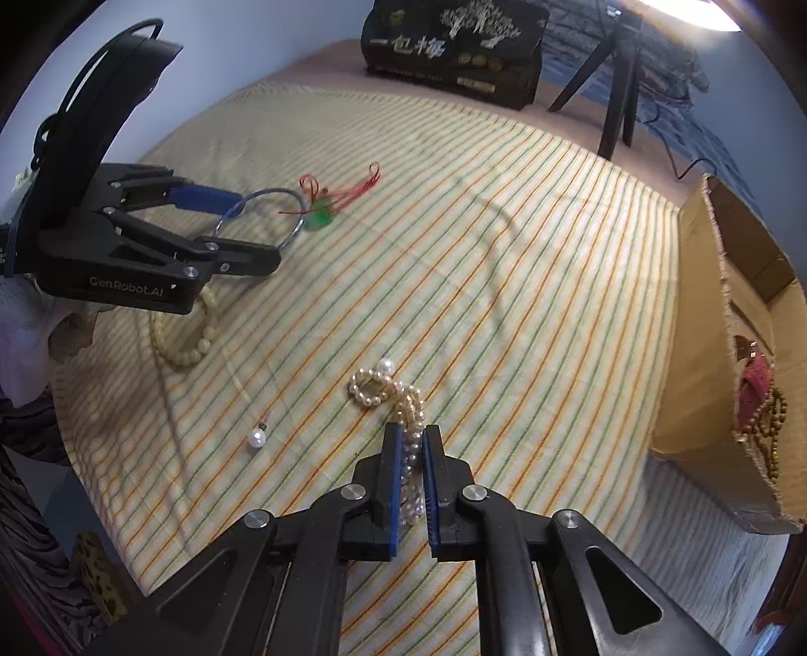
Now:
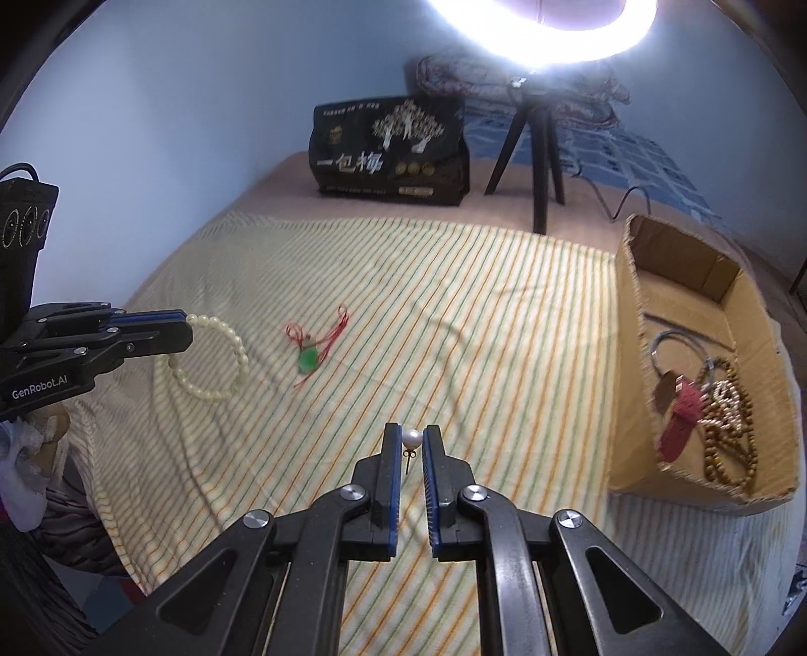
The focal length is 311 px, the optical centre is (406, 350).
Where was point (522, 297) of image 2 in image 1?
[582, 208]
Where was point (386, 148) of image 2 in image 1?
[452, 37]
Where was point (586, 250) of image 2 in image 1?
[651, 192]
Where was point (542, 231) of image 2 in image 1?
[608, 158]
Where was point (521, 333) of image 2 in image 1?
[579, 242]
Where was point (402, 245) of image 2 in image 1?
[453, 126]
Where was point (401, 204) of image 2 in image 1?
[457, 94]
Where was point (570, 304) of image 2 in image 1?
[633, 233]
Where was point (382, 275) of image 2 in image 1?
[425, 147]
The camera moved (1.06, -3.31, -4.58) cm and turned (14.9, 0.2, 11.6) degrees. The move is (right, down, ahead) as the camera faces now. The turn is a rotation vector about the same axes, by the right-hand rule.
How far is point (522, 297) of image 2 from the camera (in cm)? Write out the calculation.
In image 1: (582, 208)
Lens distortion: too large to triangulate
Estimated depth ≈ 25.9 cm
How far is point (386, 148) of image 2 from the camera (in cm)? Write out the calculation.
In image 1: (452, 37)
Lens distortion: too large to triangulate
Estimated depth ≈ 35.4 cm
